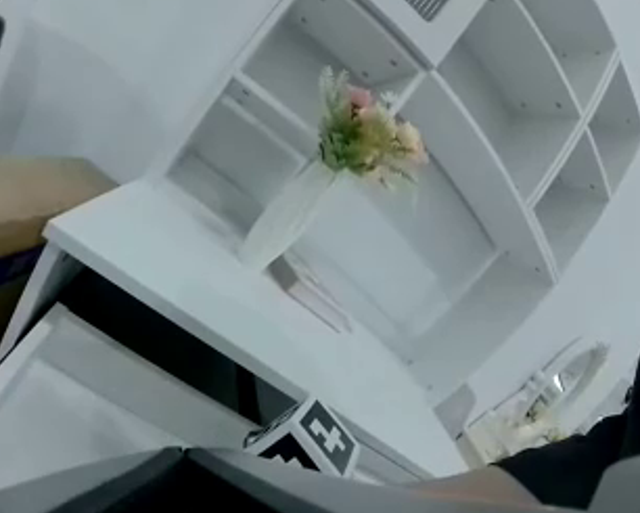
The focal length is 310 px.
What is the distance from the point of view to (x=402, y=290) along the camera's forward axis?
1110 millimetres

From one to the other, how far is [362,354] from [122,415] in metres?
0.538

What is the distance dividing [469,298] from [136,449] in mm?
1141

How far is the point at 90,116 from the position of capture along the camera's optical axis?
66.0cm

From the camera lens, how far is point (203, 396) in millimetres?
372

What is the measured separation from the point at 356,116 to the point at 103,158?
652 millimetres

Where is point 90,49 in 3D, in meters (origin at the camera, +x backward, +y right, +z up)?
(-0.613, -0.532, 0.581)

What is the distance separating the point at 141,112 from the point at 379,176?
0.621 metres

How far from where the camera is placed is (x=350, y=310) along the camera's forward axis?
3.512 feet

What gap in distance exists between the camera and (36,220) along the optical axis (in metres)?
0.311

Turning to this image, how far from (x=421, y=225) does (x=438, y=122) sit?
1.108 feet

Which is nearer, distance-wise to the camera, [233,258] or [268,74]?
[233,258]

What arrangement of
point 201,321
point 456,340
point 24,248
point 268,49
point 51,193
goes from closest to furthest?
1. point 201,321
2. point 24,248
3. point 51,193
4. point 268,49
5. point 456,340

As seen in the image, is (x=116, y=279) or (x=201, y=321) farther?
(x=201, y=321)

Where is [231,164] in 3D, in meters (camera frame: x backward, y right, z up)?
(-0.822, -0.223, 0.252)

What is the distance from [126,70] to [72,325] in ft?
2.389

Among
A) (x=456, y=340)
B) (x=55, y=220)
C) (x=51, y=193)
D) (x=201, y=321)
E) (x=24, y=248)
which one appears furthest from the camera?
(x=456, y=340)

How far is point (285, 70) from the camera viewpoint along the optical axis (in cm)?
77.4

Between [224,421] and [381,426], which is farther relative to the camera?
[381,426]

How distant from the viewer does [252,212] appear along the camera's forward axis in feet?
2.849

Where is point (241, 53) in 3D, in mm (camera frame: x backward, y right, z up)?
(-528, -113, 372)

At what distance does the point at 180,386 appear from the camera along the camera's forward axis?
1.153 feet

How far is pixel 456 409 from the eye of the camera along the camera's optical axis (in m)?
1.354
